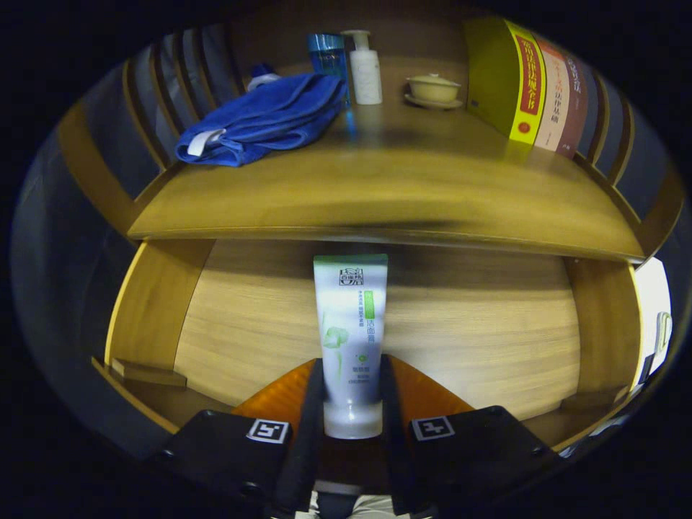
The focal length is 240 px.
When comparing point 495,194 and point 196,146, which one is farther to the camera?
point 196,146

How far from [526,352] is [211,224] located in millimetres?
323

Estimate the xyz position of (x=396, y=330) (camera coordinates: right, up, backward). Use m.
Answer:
(0.046, -0.074, -0.203)

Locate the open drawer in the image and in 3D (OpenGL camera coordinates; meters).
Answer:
[481, 327], at (0.131, -0.075, -0.194)

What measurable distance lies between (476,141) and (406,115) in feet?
0.38

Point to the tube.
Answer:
(350, 339)

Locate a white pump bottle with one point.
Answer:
(366, 71)

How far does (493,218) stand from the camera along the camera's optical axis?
0.13 metres

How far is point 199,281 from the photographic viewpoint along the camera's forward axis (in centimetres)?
26.3

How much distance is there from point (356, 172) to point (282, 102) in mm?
130

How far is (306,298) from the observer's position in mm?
234

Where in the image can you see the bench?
(389, 195)

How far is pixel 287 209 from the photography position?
0.16m

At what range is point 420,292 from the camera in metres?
0.22

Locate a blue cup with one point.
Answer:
[327, 53]

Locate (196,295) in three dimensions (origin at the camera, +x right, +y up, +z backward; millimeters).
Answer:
(-189, -49, -252)

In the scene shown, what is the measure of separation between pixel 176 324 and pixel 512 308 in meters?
0.39

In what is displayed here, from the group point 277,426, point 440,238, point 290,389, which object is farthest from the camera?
point 440,238

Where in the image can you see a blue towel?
(263,120)

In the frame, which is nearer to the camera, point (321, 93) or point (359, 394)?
point (359, 394)

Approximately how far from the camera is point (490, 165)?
17.4cm

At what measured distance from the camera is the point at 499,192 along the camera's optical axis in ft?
0.49

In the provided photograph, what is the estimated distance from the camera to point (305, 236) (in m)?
0.15
